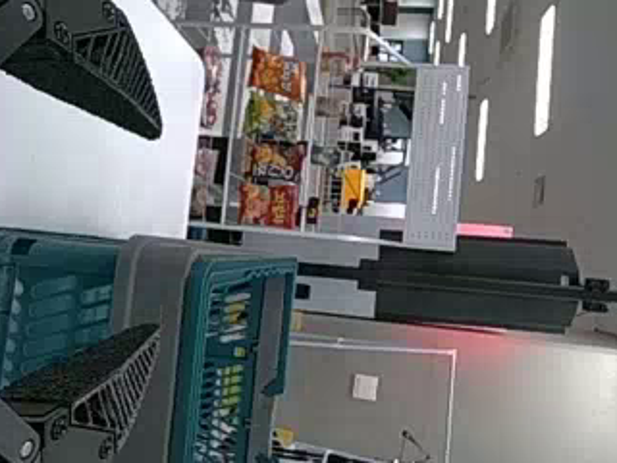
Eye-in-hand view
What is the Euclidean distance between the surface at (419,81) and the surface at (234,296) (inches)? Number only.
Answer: 51.8
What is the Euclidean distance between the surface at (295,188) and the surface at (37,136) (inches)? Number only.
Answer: 48.0
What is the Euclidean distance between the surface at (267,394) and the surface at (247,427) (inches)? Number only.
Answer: 1.9
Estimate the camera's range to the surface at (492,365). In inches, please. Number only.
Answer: 83.5
